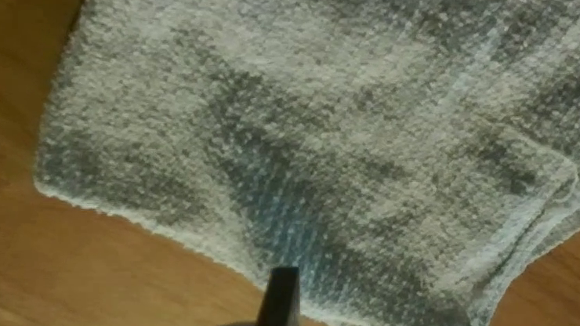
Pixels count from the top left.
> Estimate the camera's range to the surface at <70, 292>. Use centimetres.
About 24.9 centimetres
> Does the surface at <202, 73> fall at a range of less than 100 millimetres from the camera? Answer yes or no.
No
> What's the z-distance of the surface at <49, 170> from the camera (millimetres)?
About 209 millimetres
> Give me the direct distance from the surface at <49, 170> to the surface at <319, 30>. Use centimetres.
About 10.5 centimetres
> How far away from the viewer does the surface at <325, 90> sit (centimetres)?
About 19.2 centimetres
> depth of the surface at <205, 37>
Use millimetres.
About 189 millimetres
